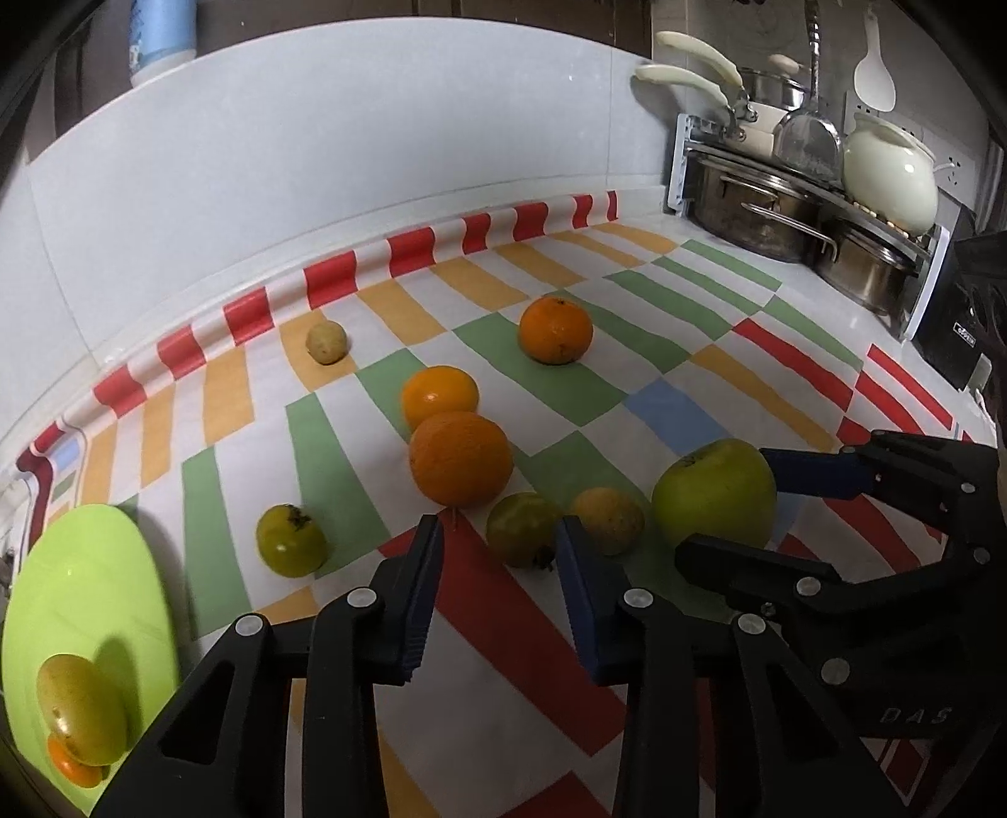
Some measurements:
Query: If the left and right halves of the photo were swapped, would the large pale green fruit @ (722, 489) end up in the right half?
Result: no
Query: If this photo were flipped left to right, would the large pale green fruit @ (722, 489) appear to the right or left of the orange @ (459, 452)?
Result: left
